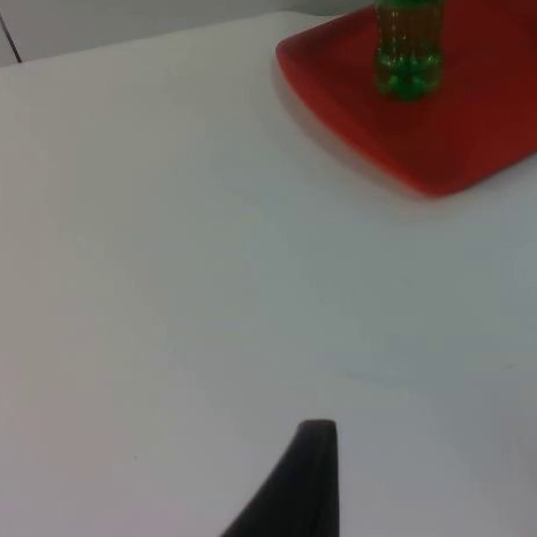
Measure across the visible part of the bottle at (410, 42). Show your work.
Physical size ≈ 5.2 cm
Edge pixels: (378, 42), (439, 42)
Size in pixels = 439 - 378 = 61 px
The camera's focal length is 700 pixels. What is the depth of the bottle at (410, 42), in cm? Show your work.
Depth = focal length × physical size / size in pixels = 700 × 5.2 / 61 = 59.7 cm
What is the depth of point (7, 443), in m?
0.434
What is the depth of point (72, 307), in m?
0.500
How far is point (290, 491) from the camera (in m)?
0.090
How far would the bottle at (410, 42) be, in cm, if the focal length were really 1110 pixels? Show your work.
Depth = focal length × physical size / size in pixels = 1110 × 5.2 / 61 = 94.6 cm
